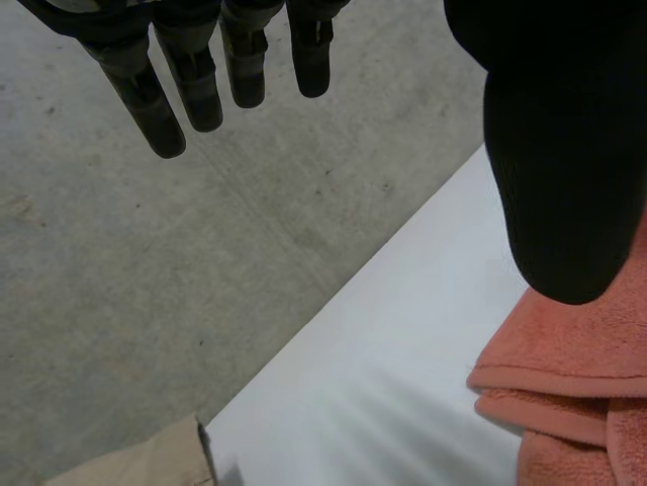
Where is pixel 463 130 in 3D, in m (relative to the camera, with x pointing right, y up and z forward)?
(0.284, 0.237, 0.807)

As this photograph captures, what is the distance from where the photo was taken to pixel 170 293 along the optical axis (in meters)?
0.601

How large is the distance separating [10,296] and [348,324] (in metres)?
0.458

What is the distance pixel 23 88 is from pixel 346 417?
1.963 feet

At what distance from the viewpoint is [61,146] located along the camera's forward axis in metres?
0.554

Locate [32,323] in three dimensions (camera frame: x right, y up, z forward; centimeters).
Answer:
(-39.9, -10.5, 53.7)

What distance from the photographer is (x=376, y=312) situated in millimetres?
522

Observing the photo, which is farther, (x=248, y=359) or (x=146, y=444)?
(x=248, y=359)

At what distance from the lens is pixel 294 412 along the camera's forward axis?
459 millimetres

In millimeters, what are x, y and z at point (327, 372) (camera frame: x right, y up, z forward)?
(3, -153, 483)

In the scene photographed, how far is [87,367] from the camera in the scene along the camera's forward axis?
22.05 inches

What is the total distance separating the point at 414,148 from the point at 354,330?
406mm

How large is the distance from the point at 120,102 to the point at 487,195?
55.8 centimetres

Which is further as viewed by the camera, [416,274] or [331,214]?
[331,214]

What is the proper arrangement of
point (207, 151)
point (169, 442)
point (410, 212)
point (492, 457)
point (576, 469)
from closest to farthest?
point (576, 469), point (492, 457), point (169, 442), point (207, 151), point (410, 212)

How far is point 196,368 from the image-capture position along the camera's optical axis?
24.13 inches

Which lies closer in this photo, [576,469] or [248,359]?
[576,469]

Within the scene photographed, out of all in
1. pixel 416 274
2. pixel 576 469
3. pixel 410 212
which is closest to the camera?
pixel 576 469

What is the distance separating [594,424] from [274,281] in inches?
19.74

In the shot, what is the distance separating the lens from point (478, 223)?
0.525 meters

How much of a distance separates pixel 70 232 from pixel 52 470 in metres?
0.329

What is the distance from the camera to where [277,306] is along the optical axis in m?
0.661

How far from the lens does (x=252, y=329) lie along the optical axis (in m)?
0.645
